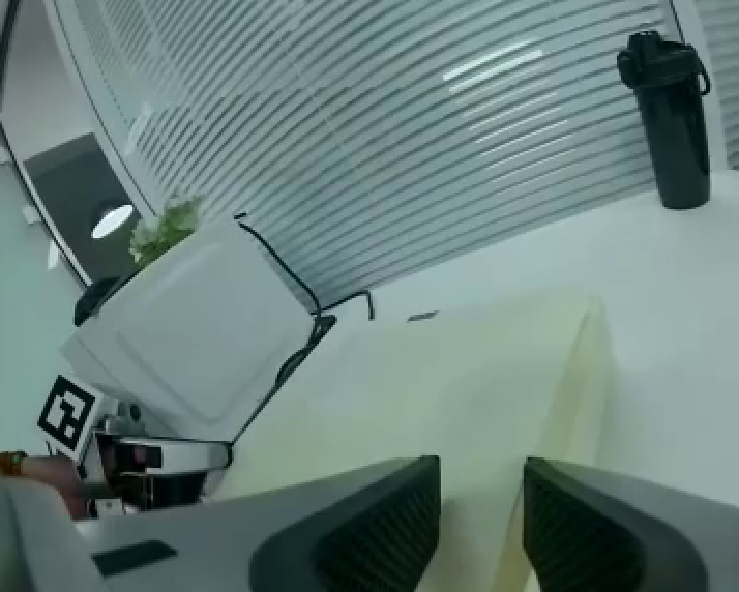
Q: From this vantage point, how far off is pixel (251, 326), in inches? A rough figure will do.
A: 19 in
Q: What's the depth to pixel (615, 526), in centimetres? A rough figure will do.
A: 4 cm
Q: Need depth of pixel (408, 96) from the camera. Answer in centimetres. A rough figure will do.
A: 43 cm
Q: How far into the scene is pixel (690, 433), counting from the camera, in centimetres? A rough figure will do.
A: 11 cm
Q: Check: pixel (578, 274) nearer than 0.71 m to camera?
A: yes
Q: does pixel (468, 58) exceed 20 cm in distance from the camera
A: yes
